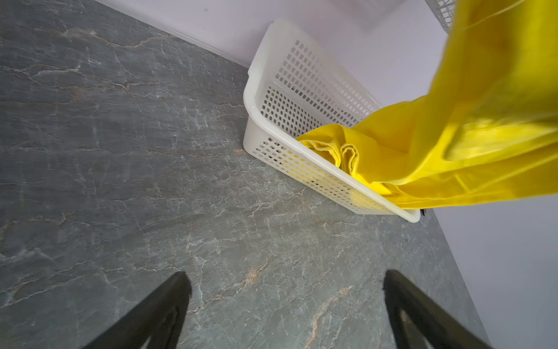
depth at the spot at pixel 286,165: 30.1 centimetres.
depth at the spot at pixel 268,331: 23.2 centimetres.
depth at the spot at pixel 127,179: 21.5 centimetres.
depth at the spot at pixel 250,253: 25.7 centimetres.
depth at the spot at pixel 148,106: 26.0 centimetres.
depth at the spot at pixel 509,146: 18.2 centimetres.
